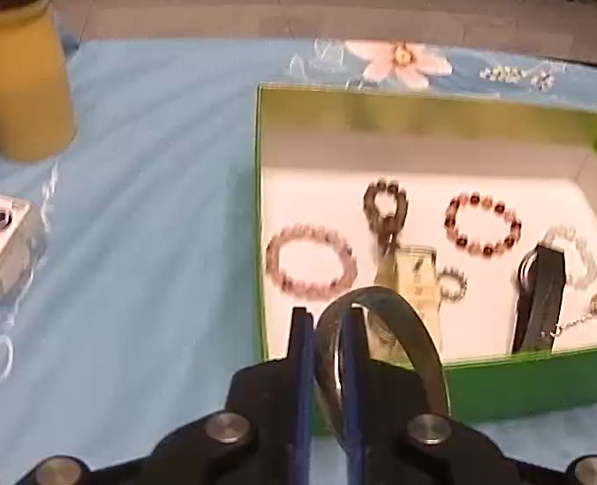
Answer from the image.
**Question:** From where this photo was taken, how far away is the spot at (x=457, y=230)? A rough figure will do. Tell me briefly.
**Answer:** The spot at (x=457, y=230) is at a depth of 14 inches.

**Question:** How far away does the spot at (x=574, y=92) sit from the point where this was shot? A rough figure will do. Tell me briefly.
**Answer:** The camera is separated from the spot at (x=574, y=92) by 21 inches.

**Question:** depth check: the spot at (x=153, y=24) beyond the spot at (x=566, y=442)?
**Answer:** yes

